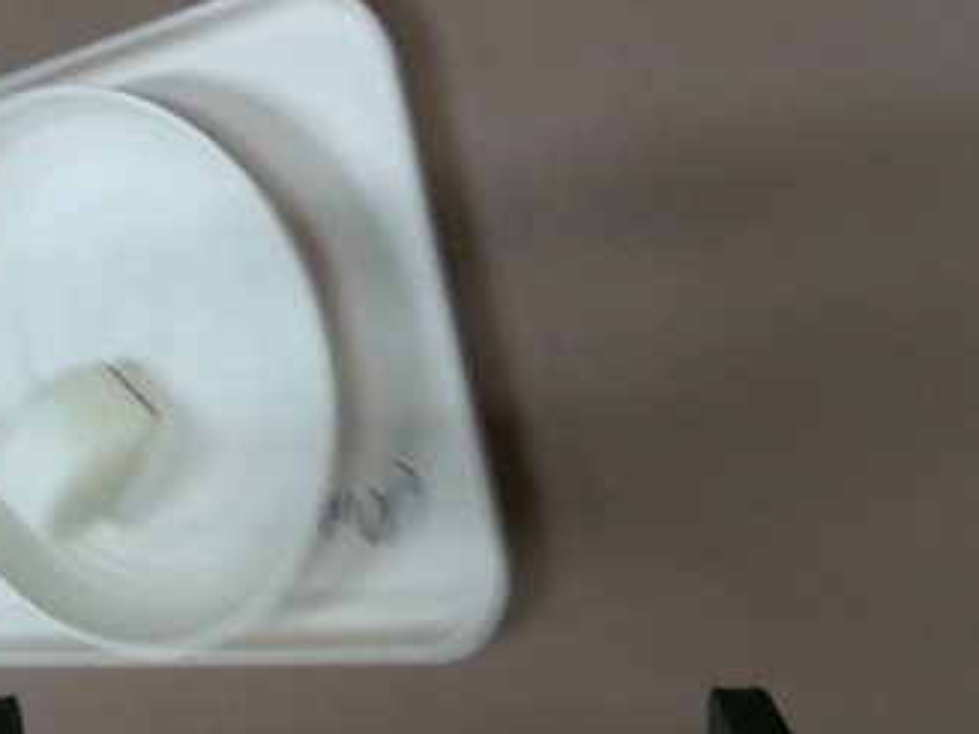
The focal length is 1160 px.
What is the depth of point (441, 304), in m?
0.355
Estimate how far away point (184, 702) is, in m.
0.441
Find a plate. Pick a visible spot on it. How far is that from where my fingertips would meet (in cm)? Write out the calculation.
Where the fingertips would meet: at (368, 711), depth: about 16.4 cm
Plate: at (88, 232), depth: about 42.2 cm
Forward = object depth - fingertip depth = 42.2 - 16.4 = 25.8 cm
Right of the fingertips: about -11.9 cm
Down from the fingertips: about -8.1 cm
Total distance = sqrt(forward^2 + right^2 + down^2) = sqrt(25.8^2 + (-11.9)^2 + (-8.1)^2) = 29.5 cm
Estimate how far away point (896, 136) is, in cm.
29.2
